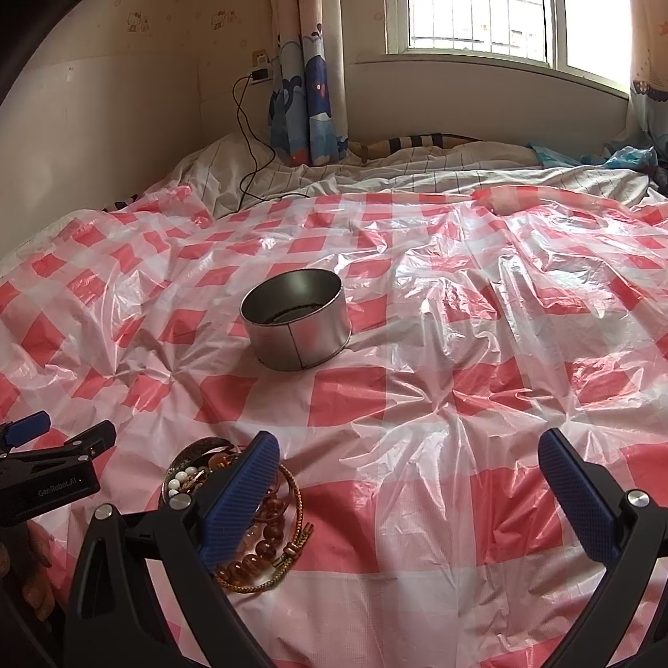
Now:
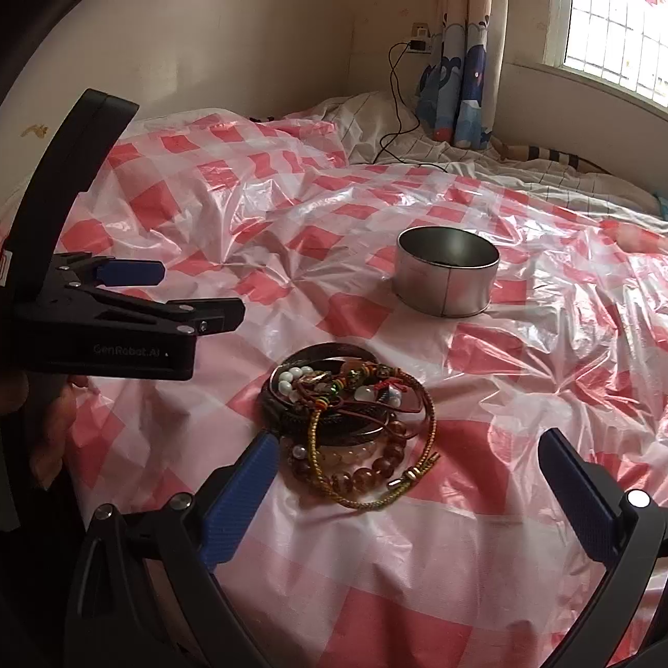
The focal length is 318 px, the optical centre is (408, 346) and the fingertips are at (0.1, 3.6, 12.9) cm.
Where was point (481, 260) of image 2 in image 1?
[324, 297]
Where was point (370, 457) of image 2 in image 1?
[256, 540]
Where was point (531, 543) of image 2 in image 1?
[412, 596]
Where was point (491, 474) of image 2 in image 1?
[359, 534]
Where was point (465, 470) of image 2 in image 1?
[339, 533]
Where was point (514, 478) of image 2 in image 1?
[382, 533]
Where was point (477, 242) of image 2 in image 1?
[321, 277]
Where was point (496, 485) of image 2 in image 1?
[366, 544]
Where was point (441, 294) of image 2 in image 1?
[293, 349]
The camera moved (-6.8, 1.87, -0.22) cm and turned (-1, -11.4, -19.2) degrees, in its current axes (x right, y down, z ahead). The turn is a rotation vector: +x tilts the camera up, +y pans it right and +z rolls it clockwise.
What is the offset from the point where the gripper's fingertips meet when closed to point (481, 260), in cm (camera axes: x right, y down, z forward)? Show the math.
Match in image 1: (324, 297)
Lens distortion: small
Corrected for the turn = (324, 297) rotated by (1, 11.4, 19.2) degrees = (409, 279)
Shift in x = 409 - 481 = -72 px
Pixels from centre = 409 - 408 = 1 px
Depth = (focal length * move right - pixels from centre * move ahead) / shift = (318 * (-6.8) - 1 * (-0.22)) / (-72) = (-2162.4 - (-0.22)) / (-72) = -2162.18 / (-72) = 30.0 cm
Right of the camera: about 7.2 cm
Down from the camera: about -8.5 cm
From the fingertips = (right, down, depth) - fingertips = (7.2, -8.5, 30.0) - (0.1, 3.6, 12.9) = (7.1, -12.1, 17.1) cm
Between the fingers? no
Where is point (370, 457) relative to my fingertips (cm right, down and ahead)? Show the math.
Match in image 1: (256, 540)
Lens distortion: too large to triangulate
Depth: about 16.2 cm
Right of the camera: about -2.0 cm
Down from the camera: about 5.9 cm
From the fingertips = (right, down, depth) - fingertips = (-2.0, 5.9, 16.2) - (0.1, 3.6, 12.9) = (-2.1, 2.3, 3.3) cm
Between the fingers? no
